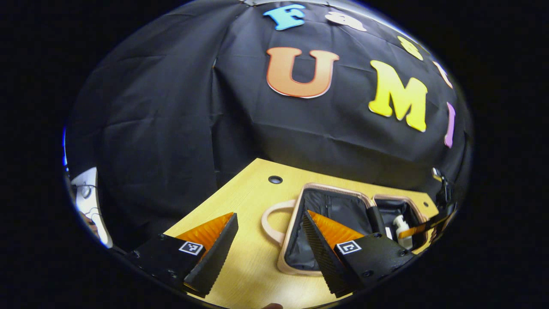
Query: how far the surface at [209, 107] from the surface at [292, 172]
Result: 472 millimeters
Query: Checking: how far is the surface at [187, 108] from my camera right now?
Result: 443 millimeters
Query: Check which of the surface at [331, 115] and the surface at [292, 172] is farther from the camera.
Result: the surface at [292, 172]
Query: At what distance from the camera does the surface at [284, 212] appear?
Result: 314 millimeters
